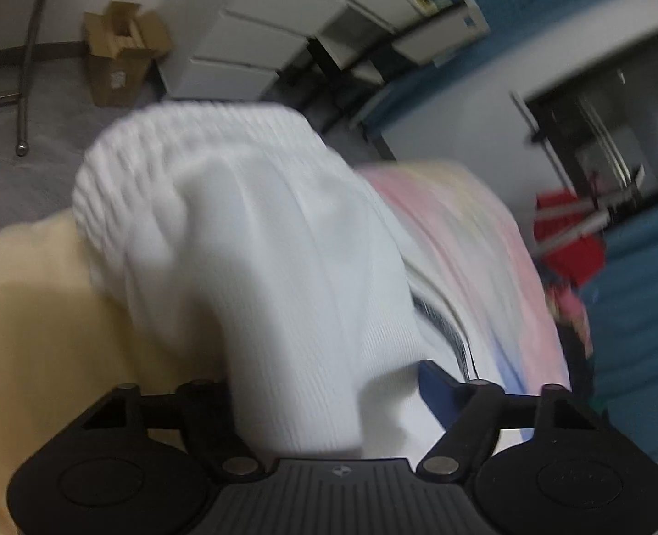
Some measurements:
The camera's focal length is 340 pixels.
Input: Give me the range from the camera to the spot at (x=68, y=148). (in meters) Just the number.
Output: 0.79
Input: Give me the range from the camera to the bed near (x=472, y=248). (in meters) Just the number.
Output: 0.51
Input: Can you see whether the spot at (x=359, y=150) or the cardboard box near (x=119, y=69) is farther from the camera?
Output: spot at (x=359, y=150)
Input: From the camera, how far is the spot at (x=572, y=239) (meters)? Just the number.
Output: 1.22
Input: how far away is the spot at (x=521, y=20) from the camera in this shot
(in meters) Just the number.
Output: 1.29
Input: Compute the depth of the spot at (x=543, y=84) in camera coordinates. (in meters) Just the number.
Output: 1.42
